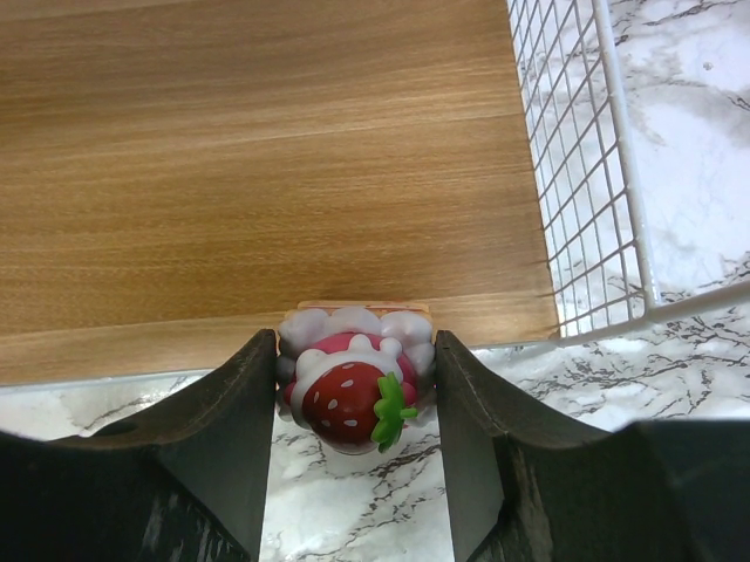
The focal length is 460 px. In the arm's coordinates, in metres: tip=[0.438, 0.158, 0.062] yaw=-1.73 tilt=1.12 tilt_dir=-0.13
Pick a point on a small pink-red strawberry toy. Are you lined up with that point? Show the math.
Small pink-red strawberry toy: pixel (350, 377)
Spot straight below the gripper: (359, 344)
Error right in the image ≈ 0.002 m
Error up in the image ≈ -0.012 m
Image right, in the arm's axes = (cos(yaw), sin(yaw)) = (cos(-1.73), sin(-1.73)) = (-0.159, -0.987)
Image up, in the arm's axes = (-sin(yaw), cos(yaw)) = (0.987, -0.159)
Move = error right × image right + error up × image up = 0.002 × (-0.159, -0.987) + (-0.012) × (0.987, -0.159) = (-0.012, 0.000) m
New position = tip + move = (0.438, 0.158) + (-0.012, 0.000) = (0.426, 0.158) m
Length of the move = √((-0.012)² + 0.000²) = 0.012 m
Lined up (within 0.02 m)? 0.012 < 0.02, so yes
